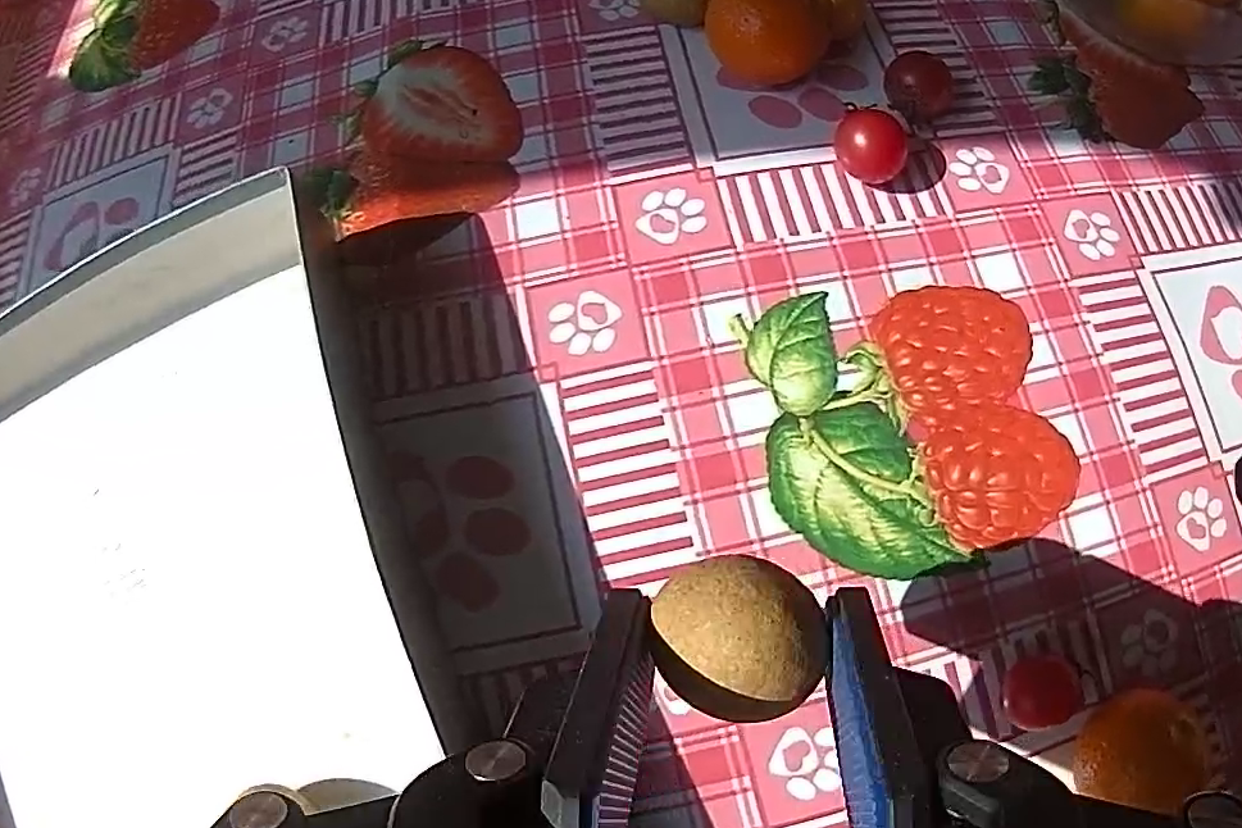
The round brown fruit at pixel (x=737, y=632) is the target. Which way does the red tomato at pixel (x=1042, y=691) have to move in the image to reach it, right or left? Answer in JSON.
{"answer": "left"}
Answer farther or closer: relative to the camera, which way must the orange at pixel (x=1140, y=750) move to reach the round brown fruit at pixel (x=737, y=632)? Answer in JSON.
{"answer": "closer"}
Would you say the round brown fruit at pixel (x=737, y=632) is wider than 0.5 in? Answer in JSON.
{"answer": true}
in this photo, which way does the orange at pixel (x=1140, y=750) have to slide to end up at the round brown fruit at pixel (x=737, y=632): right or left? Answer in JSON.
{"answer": "left"}
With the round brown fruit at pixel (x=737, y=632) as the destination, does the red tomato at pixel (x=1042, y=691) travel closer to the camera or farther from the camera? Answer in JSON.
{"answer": "closer"}
